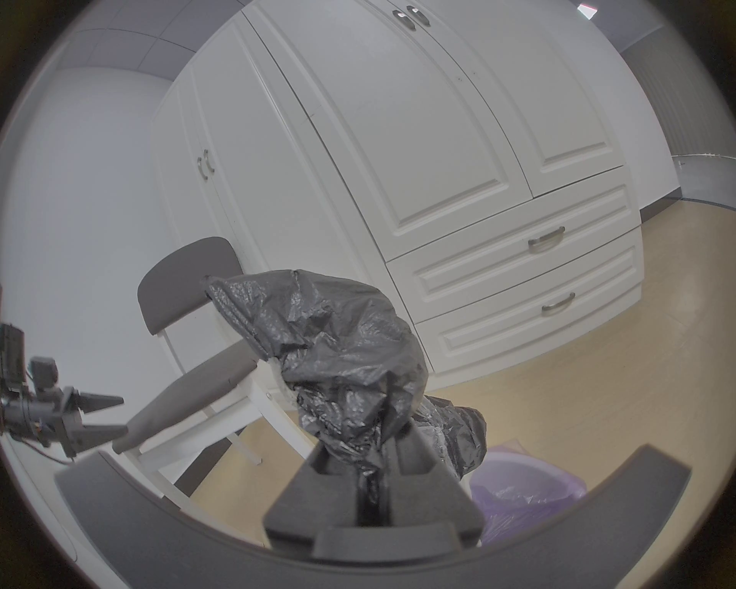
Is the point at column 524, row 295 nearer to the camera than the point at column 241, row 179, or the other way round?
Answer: The point at column 524, row 295.
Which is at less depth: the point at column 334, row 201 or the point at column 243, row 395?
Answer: The point at column 243, row 395.
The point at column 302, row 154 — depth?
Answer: 43.9 centimeters.
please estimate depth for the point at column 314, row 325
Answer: 6.1 centimeters.
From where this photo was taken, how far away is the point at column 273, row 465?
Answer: 53.3 centimeters.
